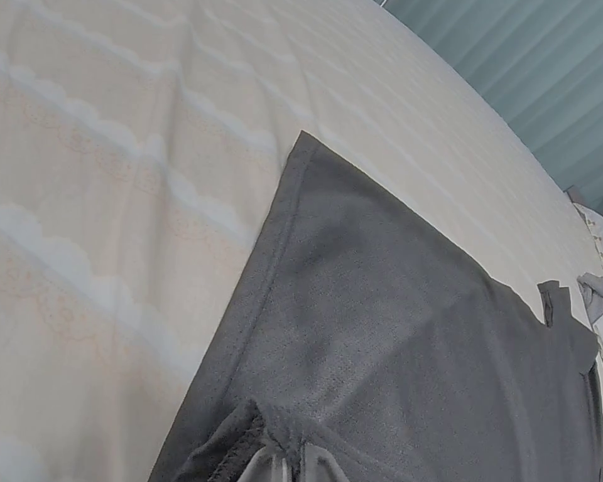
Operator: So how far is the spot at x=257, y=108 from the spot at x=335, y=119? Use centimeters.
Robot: 9.1 centimeters
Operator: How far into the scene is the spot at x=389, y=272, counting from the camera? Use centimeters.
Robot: 22.3 centimeters
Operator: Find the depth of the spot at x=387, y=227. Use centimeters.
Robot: 24.9 centimeters
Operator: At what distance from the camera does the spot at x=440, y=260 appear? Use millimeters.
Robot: 266 millimeters
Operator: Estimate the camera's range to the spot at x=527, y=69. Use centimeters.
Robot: 120.1 centimeters
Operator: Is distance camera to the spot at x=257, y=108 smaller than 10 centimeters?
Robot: no
